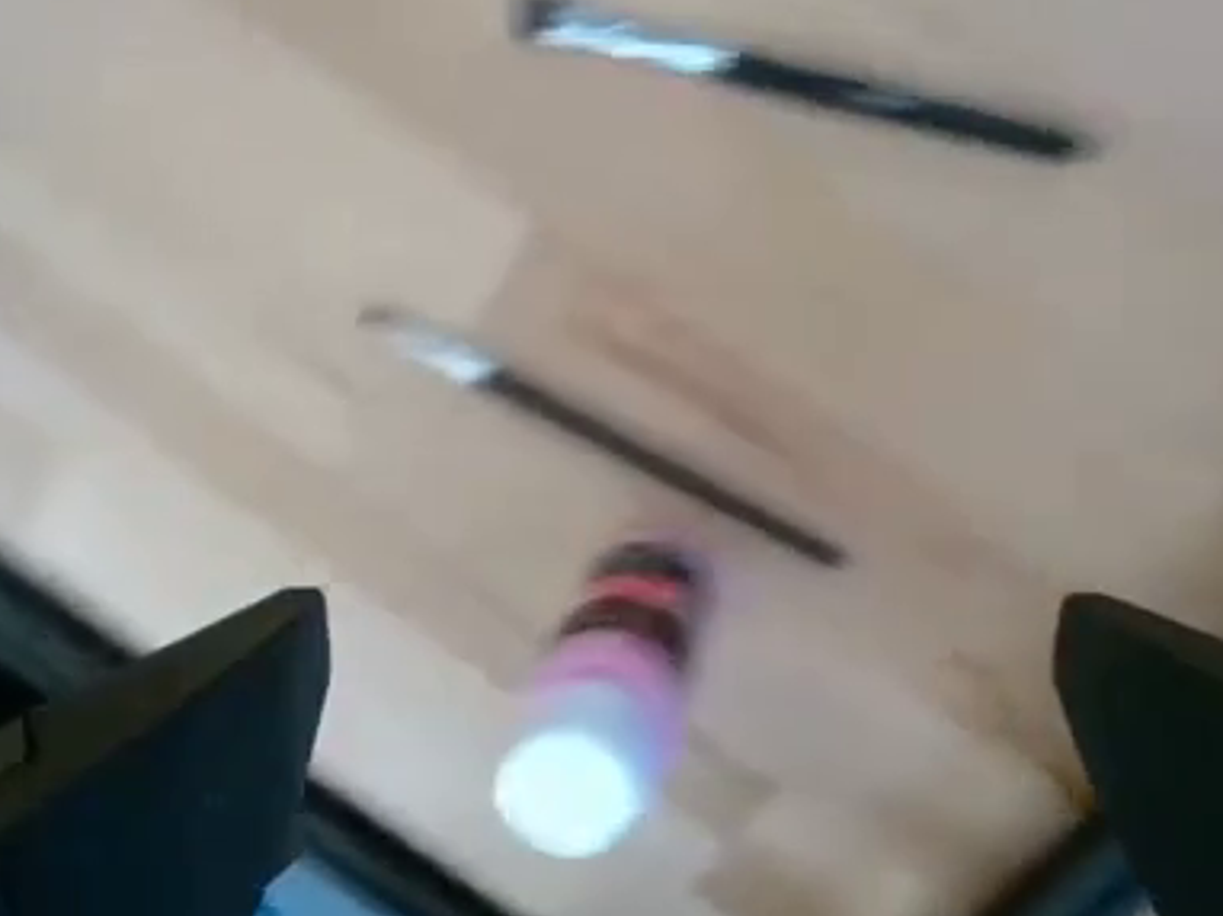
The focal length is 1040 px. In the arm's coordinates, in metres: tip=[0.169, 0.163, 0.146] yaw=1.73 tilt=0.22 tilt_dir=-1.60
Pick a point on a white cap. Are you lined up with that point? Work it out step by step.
White cap: at (568, 795)
Where the gripper would land: (792, 336)
Error right in the picture ~ -0.032 m
Error up in the picture ~ -0.067 m
Picture right, in the arm's axes = (cos(yaw), sin(yaw)) = (cos(1.73), sin(1.73)) = (-0.159, 0.987)
Picture up, in the arm's axes = (-sin(yaw), cos(yaw)) = (-0.987, -0.159)
Move = error right * picture right + error up * picture up = -0.032 * (-0.159, 0.987) + (-0.067) * (-0.987, -0.159) = (0.071, -0.021) m
New position = tip + move = (0.169, 0.163) + (0.071, -0.021) = (0.240, 0.142) m
Distance to move = sqrt(0.071**2 + (-0.021)**2) = 0.074 m
Lined up (within 0.02 m)? 0.074 >= 0.02, so no
